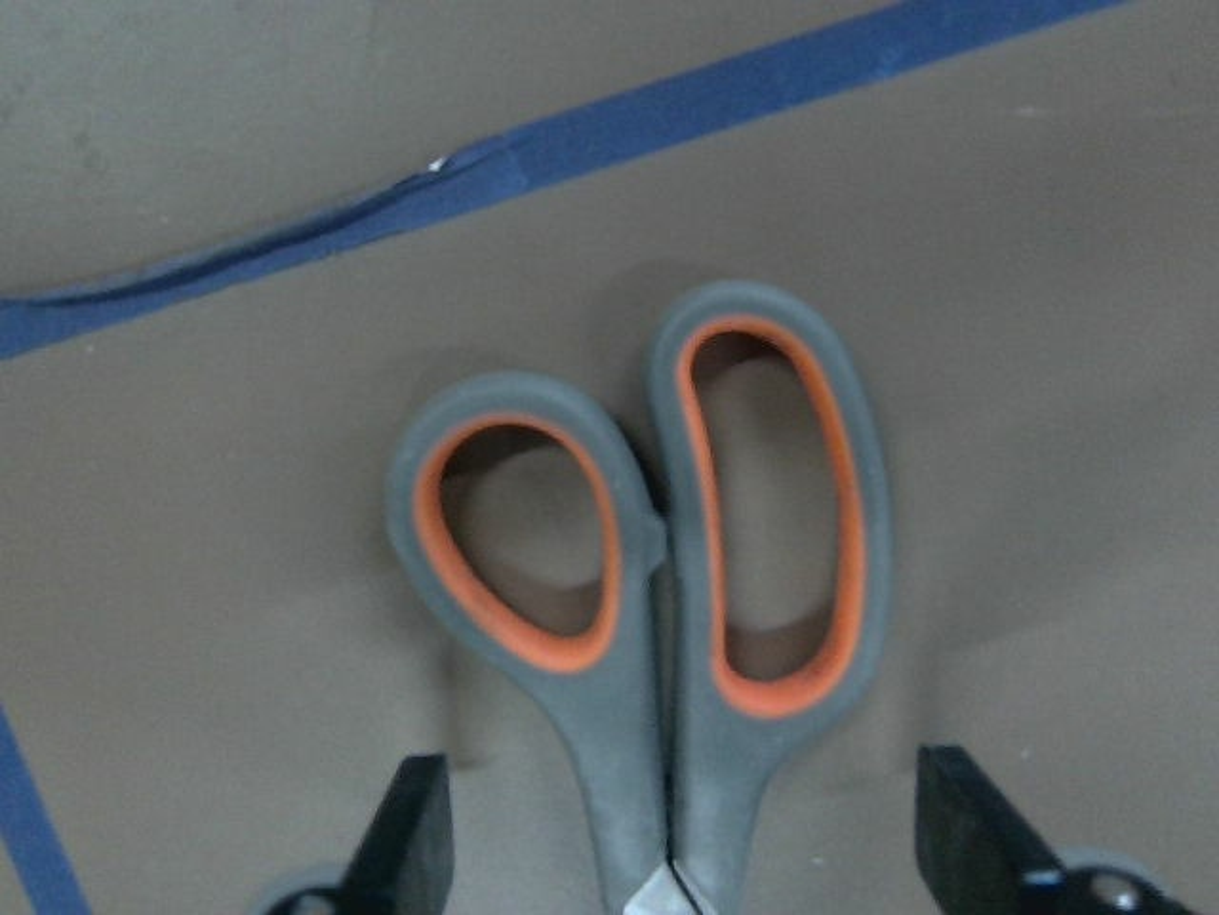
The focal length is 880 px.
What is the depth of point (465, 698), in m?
0.15
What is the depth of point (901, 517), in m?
0.15
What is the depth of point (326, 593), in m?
0.15
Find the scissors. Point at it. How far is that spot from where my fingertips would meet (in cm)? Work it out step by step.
Where the fingertips would meet: pixel (680, 783), depth ≈ 16.0 cm
Scissors: pixel (671, 805), depth ≈ 14.8 cm
Ahead = object depth - fingertip depth = 14.8 - 16.0 = -1.2 cm
Right of the fingertips ≈ -0.2 cm
Down from the fingertips ≈ -0.1 cm
Straight-line distance = √(ahead² + right² + down²) = √((-1.2)² + (-0.2)² + (-0.1)²) = 1.2 cm
